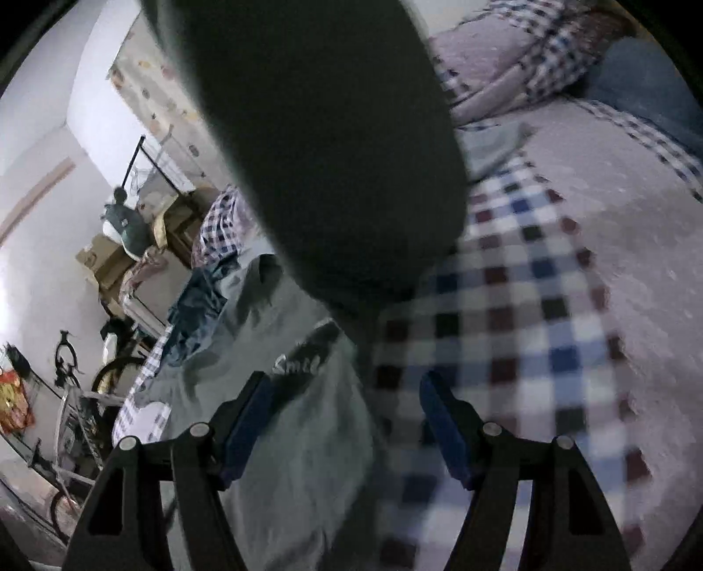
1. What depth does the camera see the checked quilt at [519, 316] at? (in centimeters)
19.0cm
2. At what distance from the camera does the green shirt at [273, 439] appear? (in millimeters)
204mm
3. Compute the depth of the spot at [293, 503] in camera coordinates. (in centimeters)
15.0cm
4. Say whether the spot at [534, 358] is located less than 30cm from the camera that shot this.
Yes
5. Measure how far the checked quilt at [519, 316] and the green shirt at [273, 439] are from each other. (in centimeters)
23.0cm
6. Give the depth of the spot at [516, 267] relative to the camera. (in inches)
8.5in
